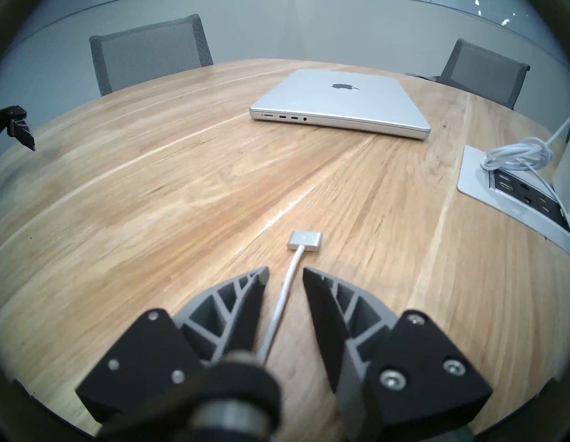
Q: How far back from the lens is the surface at column 149, row 116 in inches?
A: 12.3 inches.
Q: Depth estimate for the MacBook at column 342, row 100, please. Use inches.
A: 11.5 inches.
Q: Give the depth of the surface at column 199, row 269 relative to the camera. Use inches.
A: 4.8 inches.
Q: i need the depth for the bench at column 184, row 196
Use inches.
A: 6.6 inches.
Q: Report the point-to-point distance between the bench at column 184, row 196 and the MacBook at column 342, row 100. Use inches.
A: 9.9 inches.
Q: How far does the port at column 268, row 115 lie from the point of view of this shot in inches?
A: 10.5 inches.
Q: Does the camera see the surface at column 221, row 45 from a shorter distance than the surface at column 168, row 48?
A: No.
